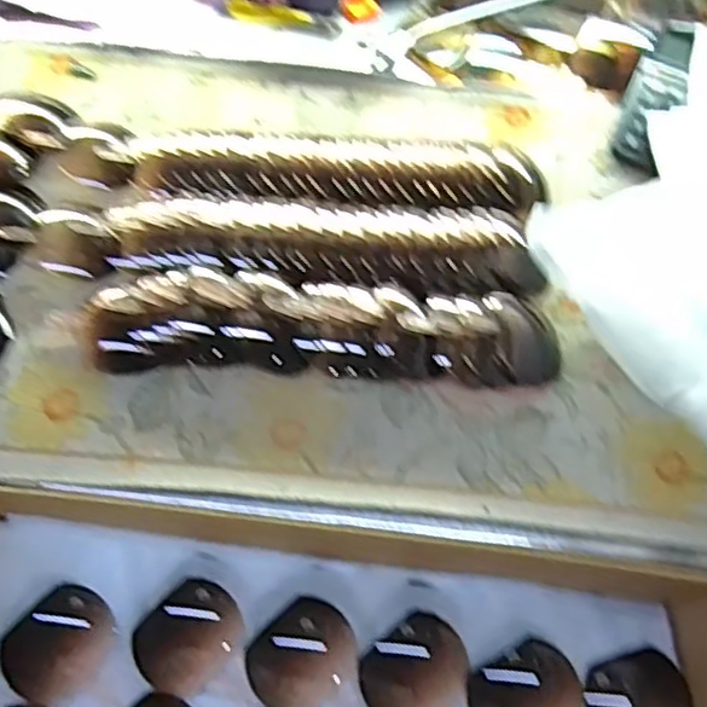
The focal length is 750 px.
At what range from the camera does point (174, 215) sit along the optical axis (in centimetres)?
51.5

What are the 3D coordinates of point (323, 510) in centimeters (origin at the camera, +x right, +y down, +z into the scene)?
(-1.9, 9.5, 45.8)

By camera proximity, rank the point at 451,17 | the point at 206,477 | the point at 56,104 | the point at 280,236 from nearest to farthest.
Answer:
the point at 206,477
the point at 280,236
the point at 56,104
the point at 451,17

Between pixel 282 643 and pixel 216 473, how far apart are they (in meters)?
0.12

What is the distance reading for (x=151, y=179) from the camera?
559 mm

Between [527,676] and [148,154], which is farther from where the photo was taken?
[148,154]

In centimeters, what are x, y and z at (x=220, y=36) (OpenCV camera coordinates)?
(-12.2, -29.0, 66.7)

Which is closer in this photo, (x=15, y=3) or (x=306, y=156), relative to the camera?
(x=306, y=156)

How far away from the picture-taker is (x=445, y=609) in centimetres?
48.4

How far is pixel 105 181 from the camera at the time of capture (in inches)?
21.95

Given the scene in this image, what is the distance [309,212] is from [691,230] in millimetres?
273

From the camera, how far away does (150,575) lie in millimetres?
478

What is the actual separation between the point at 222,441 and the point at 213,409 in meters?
0.02

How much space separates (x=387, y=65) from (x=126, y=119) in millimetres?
241

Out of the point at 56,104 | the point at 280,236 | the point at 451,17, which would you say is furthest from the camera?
the point at 451,17

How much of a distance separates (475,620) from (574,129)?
0.41 metres

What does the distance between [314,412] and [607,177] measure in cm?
33.0

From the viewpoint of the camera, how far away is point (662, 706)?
1.579ft

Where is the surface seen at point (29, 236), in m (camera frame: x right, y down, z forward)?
(-0.224, -0.081, 0.504)

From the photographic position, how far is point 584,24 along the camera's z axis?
2.284ft

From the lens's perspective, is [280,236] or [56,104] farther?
[56,104]

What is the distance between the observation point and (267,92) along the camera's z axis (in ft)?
2.04

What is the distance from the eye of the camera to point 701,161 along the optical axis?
0.58m
